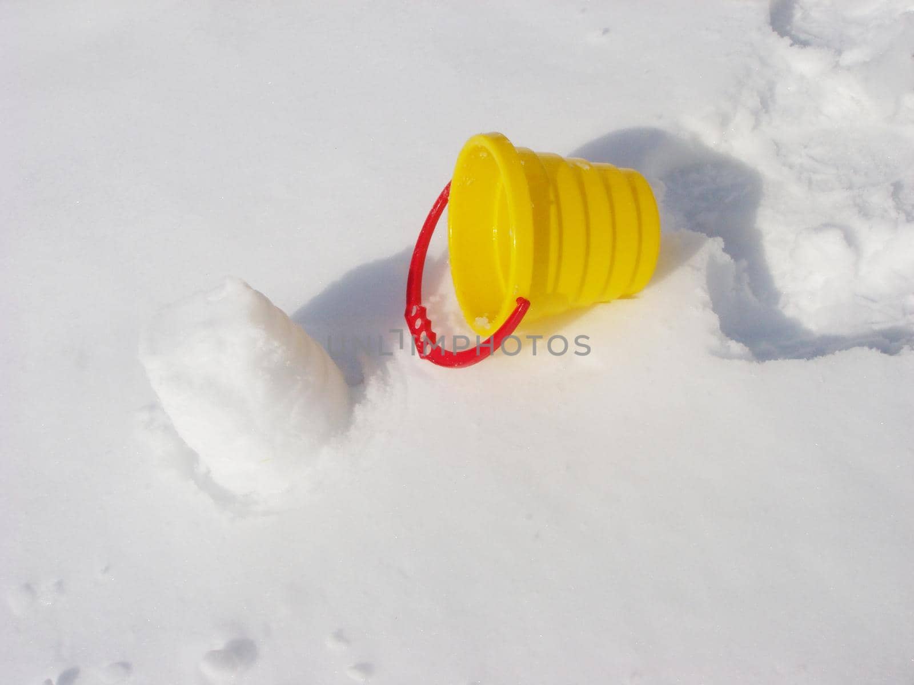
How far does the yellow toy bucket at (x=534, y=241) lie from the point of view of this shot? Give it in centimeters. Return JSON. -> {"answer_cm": 78.0}
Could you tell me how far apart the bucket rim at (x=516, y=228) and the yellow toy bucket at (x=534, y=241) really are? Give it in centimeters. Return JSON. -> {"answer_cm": 2.5}
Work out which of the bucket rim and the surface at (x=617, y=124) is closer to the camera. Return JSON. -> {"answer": "bucket rim"}
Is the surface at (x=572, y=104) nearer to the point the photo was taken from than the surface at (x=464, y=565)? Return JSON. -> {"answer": false}
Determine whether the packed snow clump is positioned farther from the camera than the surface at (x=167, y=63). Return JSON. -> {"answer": false}
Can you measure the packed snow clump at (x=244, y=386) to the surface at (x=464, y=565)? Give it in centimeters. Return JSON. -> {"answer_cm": 22.6}
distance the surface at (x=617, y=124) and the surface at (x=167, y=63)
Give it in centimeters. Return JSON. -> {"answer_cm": 55.3}
